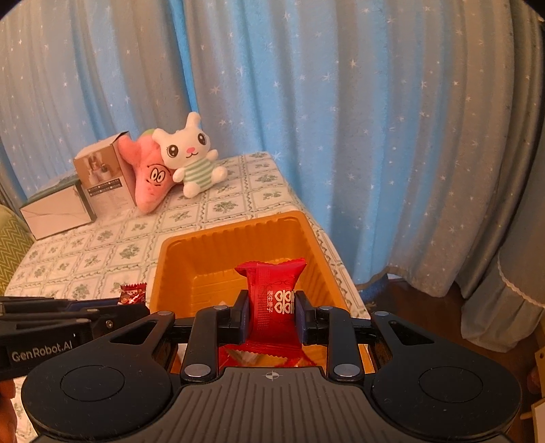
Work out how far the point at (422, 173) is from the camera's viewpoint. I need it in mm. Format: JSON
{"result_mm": 811}
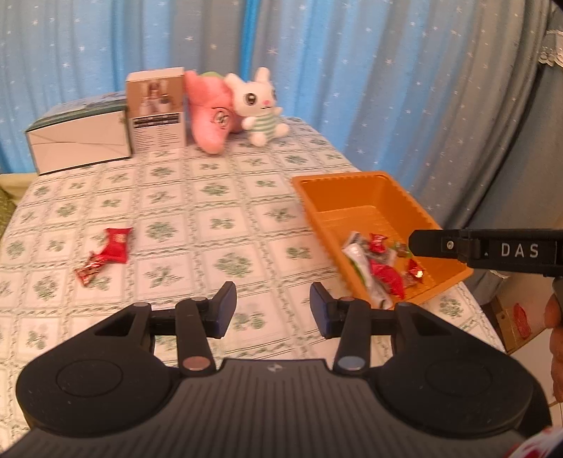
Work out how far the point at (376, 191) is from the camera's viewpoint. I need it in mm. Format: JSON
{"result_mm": 504}
